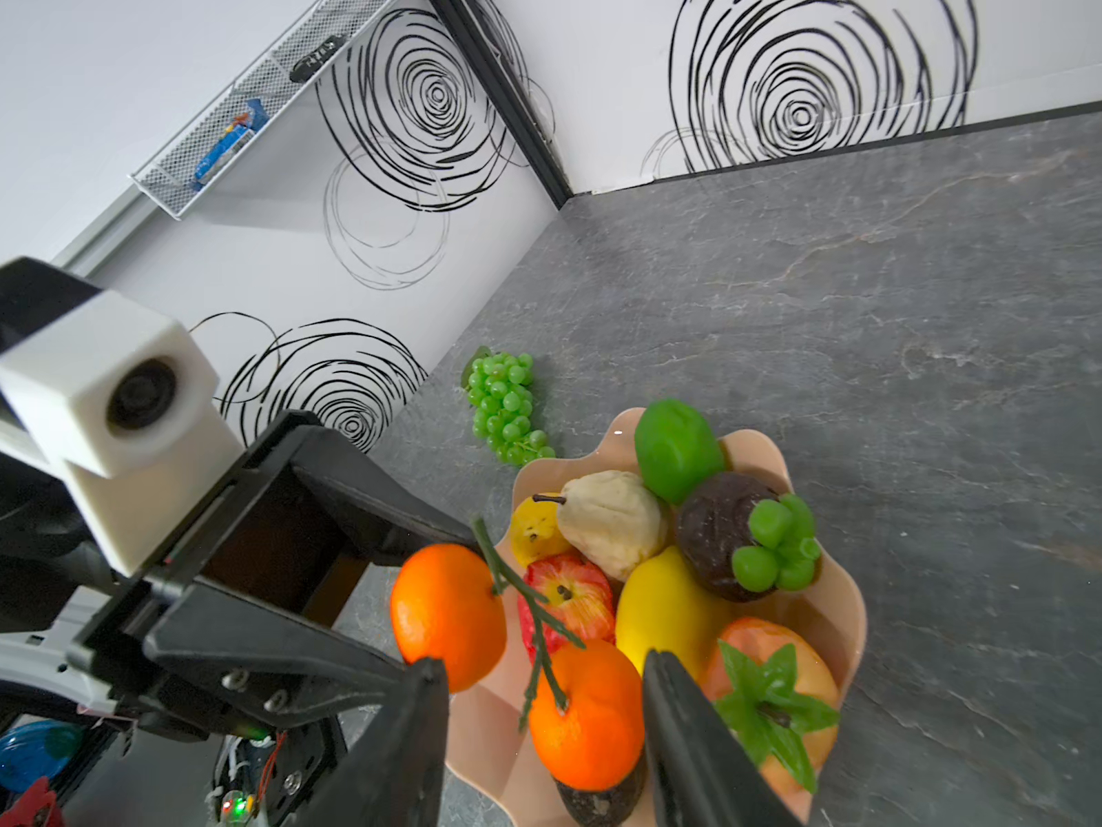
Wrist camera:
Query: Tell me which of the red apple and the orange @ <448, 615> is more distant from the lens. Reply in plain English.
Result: Between the red apple and the orange @ <448, 615>, the more distant from the lens is the red apple.
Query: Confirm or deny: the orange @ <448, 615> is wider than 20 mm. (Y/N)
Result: Y
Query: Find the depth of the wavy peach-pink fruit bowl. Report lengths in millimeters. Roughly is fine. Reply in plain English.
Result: Looking through the camera, the wavy peach-pink fruit bowl is about 267 mm away.
